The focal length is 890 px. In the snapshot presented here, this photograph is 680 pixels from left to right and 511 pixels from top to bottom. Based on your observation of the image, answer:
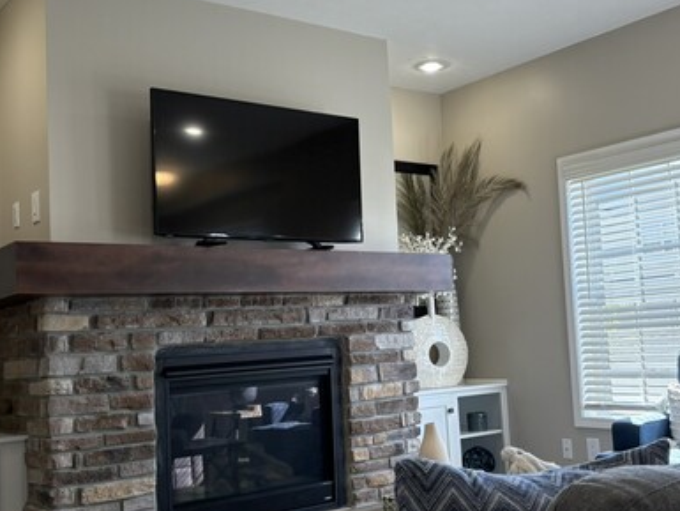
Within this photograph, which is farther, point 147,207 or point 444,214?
point 444,214

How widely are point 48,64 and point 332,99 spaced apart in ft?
4.75

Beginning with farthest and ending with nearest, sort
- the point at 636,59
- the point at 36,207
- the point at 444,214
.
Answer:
the point at 444,214 > the point at 636,59 > the point at 36,207

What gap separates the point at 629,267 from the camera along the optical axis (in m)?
4.80

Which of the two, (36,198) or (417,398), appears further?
(417,398)

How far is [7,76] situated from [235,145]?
1.09 m

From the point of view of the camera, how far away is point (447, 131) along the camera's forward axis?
232 inches

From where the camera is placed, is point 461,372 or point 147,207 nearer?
point 147,207

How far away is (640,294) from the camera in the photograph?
4.76m

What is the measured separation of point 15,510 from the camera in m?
3.81

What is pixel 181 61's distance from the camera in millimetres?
4158

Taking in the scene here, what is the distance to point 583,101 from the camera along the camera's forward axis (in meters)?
5.00

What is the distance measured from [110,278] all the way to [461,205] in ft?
8.62

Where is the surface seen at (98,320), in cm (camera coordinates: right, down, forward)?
(-100, 27, 374)

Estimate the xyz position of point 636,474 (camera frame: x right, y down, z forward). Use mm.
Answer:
(464, 342, 1368)

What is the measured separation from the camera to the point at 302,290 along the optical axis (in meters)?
4.15

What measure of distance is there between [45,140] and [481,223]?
2.82 m

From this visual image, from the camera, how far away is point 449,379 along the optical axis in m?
5.28

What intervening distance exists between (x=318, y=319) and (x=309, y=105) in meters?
1.09

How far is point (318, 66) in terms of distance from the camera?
462cm

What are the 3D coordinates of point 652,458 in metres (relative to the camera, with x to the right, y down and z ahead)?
(0.61, 0.40, 1.72)

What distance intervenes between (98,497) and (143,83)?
179 cm

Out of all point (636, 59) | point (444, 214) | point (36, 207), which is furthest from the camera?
point (444, 214)
